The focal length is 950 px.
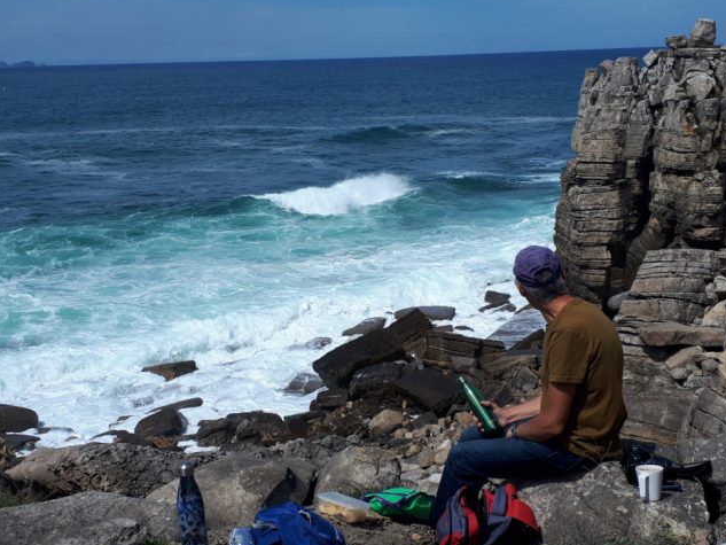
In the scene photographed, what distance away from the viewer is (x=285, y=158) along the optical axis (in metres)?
50.7

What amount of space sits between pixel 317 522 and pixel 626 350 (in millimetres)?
9666

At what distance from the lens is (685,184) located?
18768mm

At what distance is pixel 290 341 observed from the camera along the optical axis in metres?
20.5

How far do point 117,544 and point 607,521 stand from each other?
3.07 m

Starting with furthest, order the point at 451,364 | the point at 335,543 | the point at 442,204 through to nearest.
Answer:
the point at 442,204
the point at 451,364
the point at 335,543

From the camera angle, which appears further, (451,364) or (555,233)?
(555,233)

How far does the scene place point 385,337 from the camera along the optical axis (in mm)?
18316

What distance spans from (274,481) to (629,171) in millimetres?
13932

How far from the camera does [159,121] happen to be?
74.4m

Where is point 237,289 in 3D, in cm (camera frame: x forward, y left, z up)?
(2366, 310, -43)

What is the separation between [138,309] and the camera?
22190 millimetres

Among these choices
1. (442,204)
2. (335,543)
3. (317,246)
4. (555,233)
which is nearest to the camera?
(335,543)

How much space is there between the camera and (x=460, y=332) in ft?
65.8

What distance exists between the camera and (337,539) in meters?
5.64

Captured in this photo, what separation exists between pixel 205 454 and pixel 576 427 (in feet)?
24.8

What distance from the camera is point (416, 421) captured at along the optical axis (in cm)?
1522

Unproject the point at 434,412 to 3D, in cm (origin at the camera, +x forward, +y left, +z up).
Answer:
(1557, -117, -230)

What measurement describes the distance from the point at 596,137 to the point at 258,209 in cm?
1768

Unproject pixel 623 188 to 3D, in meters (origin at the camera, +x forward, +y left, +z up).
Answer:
(19.57, -5.40, 1.73)

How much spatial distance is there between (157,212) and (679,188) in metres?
20.8

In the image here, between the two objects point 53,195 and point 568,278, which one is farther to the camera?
point 53,195

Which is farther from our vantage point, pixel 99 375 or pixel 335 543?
pixel 99 375
